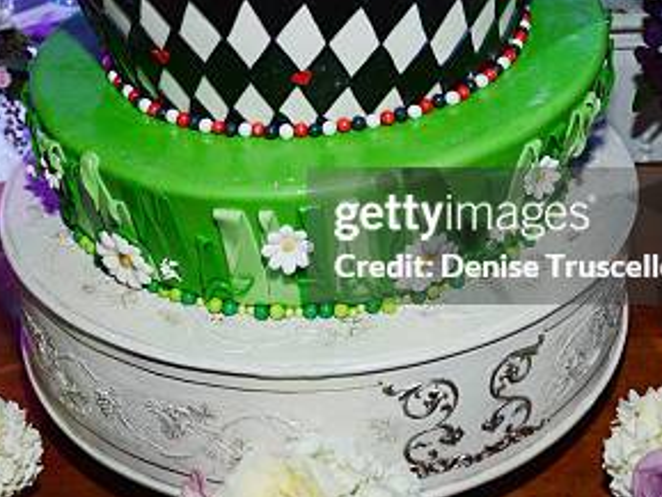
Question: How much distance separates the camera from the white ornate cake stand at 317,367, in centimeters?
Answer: 111.6 cm from the camera.

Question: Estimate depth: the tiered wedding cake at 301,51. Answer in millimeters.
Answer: Looks like 1123 mm.

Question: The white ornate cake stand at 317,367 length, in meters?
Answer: That's around 0.410 m.

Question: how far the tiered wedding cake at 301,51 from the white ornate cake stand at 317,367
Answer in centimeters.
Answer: I get 21.1 cm.

